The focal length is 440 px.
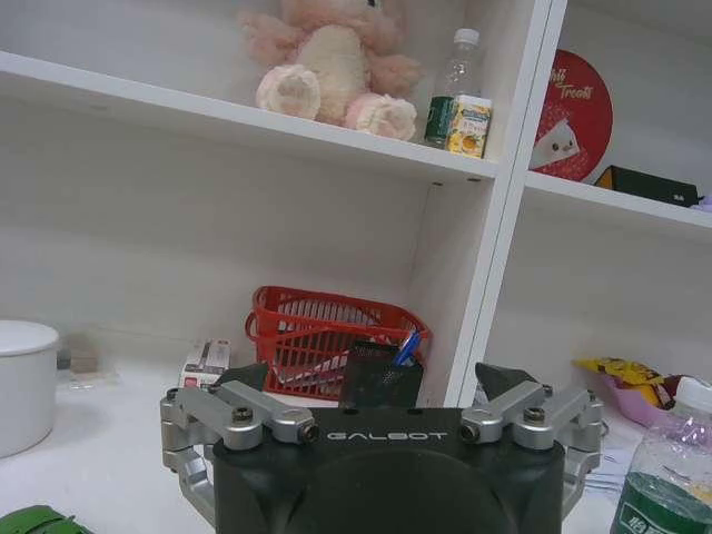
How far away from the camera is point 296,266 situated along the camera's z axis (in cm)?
72.5

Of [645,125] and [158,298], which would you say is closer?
[158,298]

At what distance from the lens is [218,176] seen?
684 millimetres

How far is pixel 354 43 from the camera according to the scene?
1.900ft

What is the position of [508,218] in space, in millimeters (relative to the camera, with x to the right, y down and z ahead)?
(187, -60, 513)

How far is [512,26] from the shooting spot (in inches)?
20.71

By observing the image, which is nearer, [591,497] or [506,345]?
[591,497]

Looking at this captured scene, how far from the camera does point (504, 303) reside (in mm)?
795

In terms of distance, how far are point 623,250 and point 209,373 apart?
75.9cm

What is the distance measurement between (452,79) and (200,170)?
0.40 metres

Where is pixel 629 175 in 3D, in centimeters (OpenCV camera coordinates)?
(44.9, -15.1, 69.4)

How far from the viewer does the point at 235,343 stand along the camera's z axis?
0.73 m

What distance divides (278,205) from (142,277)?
0.804ft

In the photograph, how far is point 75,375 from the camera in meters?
0.50

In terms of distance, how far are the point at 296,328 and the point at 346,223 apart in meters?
0.24

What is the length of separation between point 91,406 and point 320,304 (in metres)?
0.36

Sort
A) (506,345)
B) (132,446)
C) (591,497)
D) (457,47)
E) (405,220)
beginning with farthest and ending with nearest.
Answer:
1. (506,345)
2. (405,220)
3. (457,47)
4. (591,497)
5. (132,446)

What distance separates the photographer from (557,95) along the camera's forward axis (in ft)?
2.19

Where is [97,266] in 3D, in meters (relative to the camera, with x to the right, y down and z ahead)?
(-0.398, -0.004, 0.678)

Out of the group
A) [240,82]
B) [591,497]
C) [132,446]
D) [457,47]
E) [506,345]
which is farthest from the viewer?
[506,345]

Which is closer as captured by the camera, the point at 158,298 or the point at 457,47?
the point at 457,47

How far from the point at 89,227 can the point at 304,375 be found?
409mm

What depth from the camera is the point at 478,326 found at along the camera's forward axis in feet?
1.74
